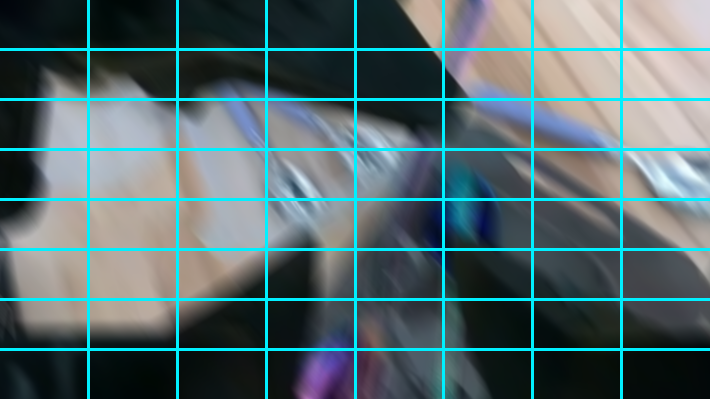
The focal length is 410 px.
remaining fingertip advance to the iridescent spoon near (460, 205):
14 centimeters.
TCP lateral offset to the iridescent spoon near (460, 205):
Right by 6 centimeters.
